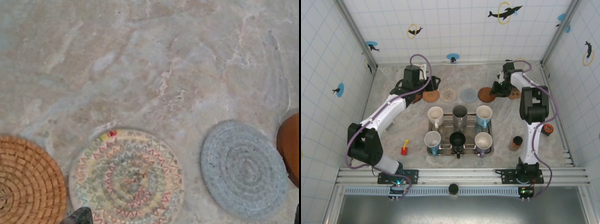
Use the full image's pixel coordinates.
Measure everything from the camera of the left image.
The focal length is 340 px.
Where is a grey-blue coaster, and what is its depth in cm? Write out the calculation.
Position in the image: (244, 169)
Edges: (214, 125), (269, 216)
Size in pixels = sqrt((269 - 214)^2 + (216 - 125)^2) = 106 px
Physical size ≈ 11.2 cm
Distance from the camera = focal length * physical size / size in pixels = 340 * 11.2 / 106 = 35.9 cm
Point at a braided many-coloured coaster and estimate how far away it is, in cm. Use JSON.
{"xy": [127, 182], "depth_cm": 30.8}
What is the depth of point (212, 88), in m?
0.406
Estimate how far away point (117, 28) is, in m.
0.389
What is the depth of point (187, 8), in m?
0.450
